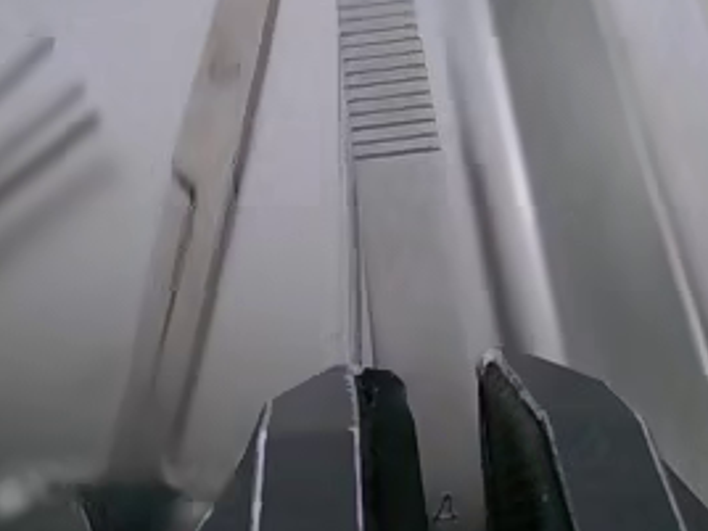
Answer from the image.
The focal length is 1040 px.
farther item, the flat scalpel handle at <384, 72> vs the spot at pixel <624, 410> ... flat scalpel handle at <384, 72>
the spot at pixel <637, 305> camera depth (centimetres) ... 11.3
the spot at pixel <624, 212> camera range (centimetres) ... 11.6
the spot at pixel <455, 357> depth (centimetres) ... 10.3
the flat scalpel handle at <384, 72>–the spot at pixel <355, 11> distance (centimetres) ... 1.3
